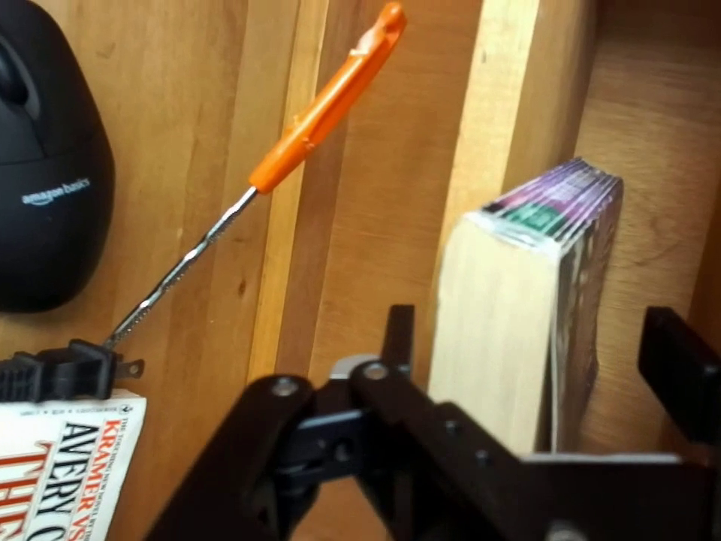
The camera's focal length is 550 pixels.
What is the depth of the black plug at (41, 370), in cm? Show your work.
Physical span ≈ 1.7 cm
Endpoints: (41, 351), (43, 400)
Apparent span = √((43 - 41)² + (400 - 351)²) = 49 px
Depth = focal length × physical span / apparent span = 550 × 1.7 / 49 = 19.1 cm
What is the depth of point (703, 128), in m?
0.278
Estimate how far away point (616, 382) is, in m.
0.300
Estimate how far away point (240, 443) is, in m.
0.096
